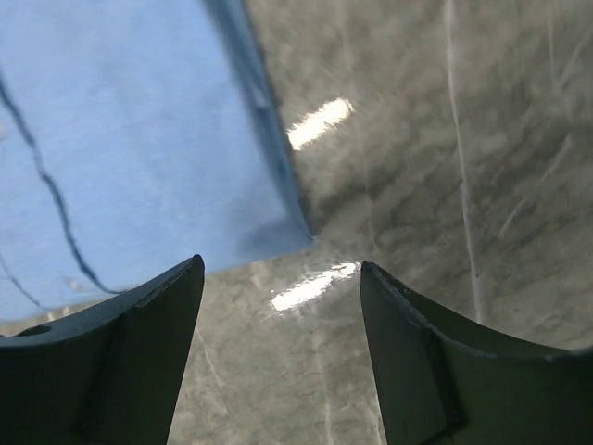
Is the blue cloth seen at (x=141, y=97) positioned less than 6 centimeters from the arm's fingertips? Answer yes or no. No
